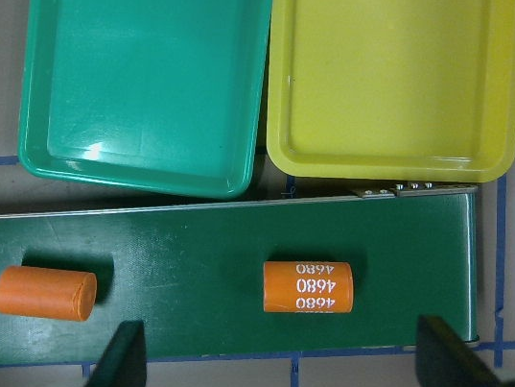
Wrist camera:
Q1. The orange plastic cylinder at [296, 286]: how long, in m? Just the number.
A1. 0.082

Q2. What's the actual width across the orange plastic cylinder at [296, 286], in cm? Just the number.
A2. 4.6

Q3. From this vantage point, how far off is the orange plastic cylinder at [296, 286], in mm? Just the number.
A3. 412

